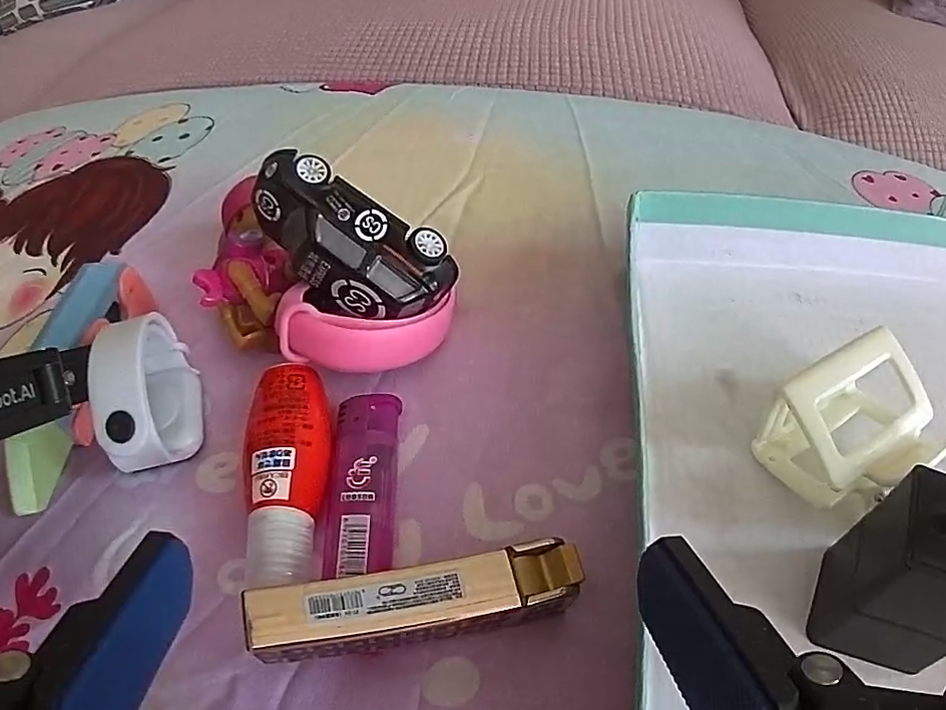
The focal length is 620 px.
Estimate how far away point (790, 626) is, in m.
0.128
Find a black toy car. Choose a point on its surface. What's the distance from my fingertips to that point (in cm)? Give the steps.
Where the fingertips would meet: at (414, 537), depth: about 12.9 cm
Black toy car: at (361, 263), depth: about 18.3 cm
Forward = object depth - fingertip depth = 18.3 - 12.9 = 5.4 cm
Right of the fingertips: about -1.5 cm
Down from the fingertips: about -6.8 cm
Distance = sqrt(forward^2 + right^2 + down^2) = sqrt(5.4^2 + (-1.5)^2 + (-6.8)^2) = 8.8 cm
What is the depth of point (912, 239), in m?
0.182
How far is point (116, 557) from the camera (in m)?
0.174
